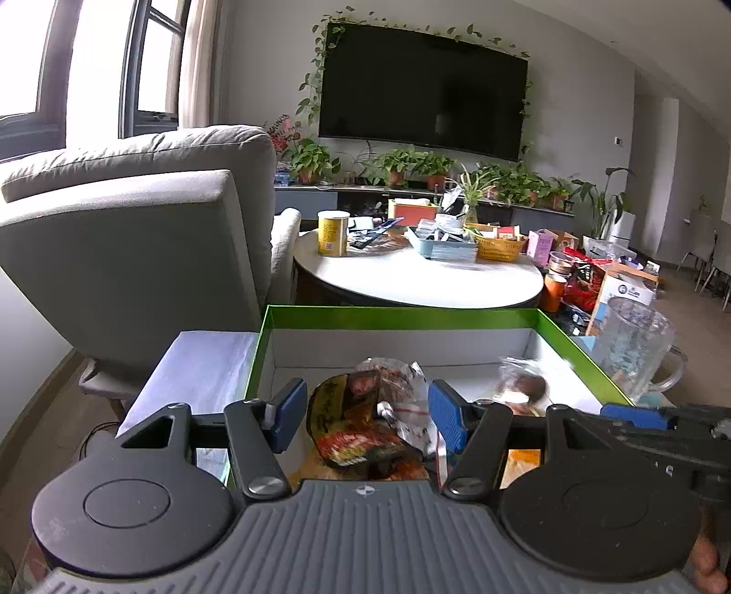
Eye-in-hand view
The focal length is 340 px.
**The spot at pixel [422, 357] or the spot at pixel [369, 79]: which one is nearer the camera?
A. the spot at pixel [369, 79] B. the spot at pixel [422, 357]**
B.

**Checking: how far is the spot at pixel [613, 90] from my camera right now?
A. 2.16 meters B. 4.15 meters**
A.

**Given the spot at pixel [353, 75] and the spot at pixel [356, 414], return the one farther from the camera.
A. the spot at pixel [353, 75] B. the spot at pixel [356, 414]**
A.

**What's the front-to-back distance from the spot at pixel [200, 422] to the spot at pixel [510, 204], relative to the camera?
A. 3.19 meters B. 2.27 meters**
B.

